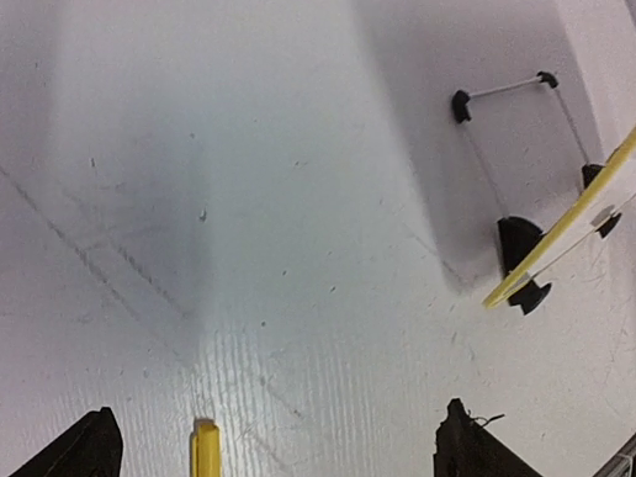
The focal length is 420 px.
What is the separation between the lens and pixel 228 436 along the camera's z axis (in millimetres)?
206

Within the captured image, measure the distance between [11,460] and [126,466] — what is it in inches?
2.47

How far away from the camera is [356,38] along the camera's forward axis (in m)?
0.259

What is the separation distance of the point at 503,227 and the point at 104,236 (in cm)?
27.2

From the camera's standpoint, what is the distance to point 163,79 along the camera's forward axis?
7.98 inches

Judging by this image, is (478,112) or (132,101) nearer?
(132,101)

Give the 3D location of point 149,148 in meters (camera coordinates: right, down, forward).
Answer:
(-0.085, -0.046, 0.198)

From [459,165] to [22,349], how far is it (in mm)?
295

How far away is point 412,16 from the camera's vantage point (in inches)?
11.22

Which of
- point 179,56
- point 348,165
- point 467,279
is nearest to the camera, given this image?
point 179,56

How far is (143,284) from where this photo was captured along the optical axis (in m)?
0.193

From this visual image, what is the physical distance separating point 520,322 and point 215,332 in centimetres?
24.2

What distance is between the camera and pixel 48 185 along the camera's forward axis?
0.572 feet

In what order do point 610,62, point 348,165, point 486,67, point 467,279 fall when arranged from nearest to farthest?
1. point 348,165
2. point 467,279
3. point 486,67
4. point 610,62

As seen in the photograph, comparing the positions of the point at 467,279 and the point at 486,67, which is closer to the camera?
the point at 467,279

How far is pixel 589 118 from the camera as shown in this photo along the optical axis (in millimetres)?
399

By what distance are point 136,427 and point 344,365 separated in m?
0.121

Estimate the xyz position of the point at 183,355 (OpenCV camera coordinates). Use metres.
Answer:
(-0.067, 0.060, 0.199)

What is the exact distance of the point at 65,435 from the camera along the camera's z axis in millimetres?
72

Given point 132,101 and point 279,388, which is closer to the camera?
point 132,101

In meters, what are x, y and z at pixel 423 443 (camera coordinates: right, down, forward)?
(0.075, 0.141, 0.262)

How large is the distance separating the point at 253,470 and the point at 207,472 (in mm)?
28

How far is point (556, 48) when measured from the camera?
0.383m
